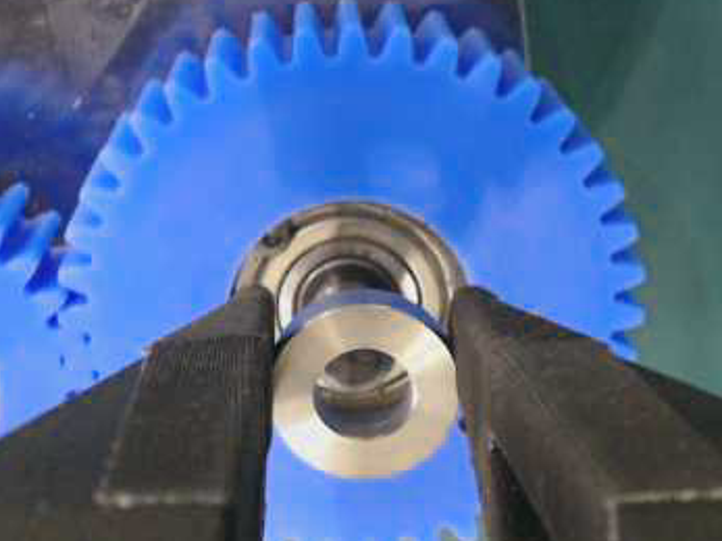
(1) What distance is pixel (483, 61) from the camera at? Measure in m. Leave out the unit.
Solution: 0.185
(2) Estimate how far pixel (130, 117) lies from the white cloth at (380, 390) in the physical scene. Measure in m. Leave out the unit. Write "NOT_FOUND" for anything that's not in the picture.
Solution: NOT_FOUND
